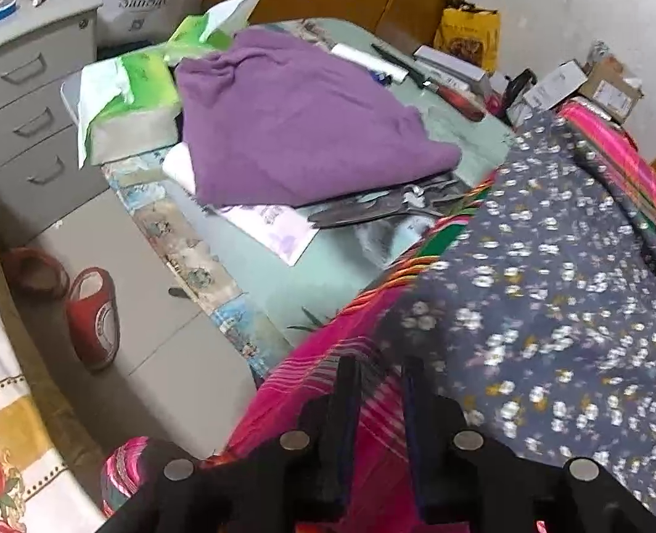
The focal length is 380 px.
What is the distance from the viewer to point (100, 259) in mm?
848

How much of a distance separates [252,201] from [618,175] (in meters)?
0.428

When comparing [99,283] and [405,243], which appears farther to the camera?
[99,283]

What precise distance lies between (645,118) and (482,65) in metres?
0.629

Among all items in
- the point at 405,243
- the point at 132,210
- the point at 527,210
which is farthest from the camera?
the point at 405,243

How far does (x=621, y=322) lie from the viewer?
19.0cm

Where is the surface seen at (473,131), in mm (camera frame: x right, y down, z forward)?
(219, -209, 524)

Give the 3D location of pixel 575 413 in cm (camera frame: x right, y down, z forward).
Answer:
(11.4, 7.0, 14.0)

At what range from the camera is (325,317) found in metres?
0.290

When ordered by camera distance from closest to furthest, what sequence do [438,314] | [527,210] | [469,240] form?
[438,314] → [469,240] → [527,210]

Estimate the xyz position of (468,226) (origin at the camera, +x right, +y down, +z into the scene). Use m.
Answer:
(0.077, -0.022, 0.197)

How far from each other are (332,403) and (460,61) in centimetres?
131.8

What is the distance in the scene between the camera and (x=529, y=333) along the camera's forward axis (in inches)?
6.07

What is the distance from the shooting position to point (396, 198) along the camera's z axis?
37.6 cm

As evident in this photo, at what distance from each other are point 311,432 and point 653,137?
58.30 inches

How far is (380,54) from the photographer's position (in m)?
0.604

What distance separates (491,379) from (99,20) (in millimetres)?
1157

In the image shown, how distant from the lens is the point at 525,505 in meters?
0.051

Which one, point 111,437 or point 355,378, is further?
point 111,437

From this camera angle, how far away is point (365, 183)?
0.356m

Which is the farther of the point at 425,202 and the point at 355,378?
the point at 425,202

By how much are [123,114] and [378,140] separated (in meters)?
0.253

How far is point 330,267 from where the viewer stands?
0.315m
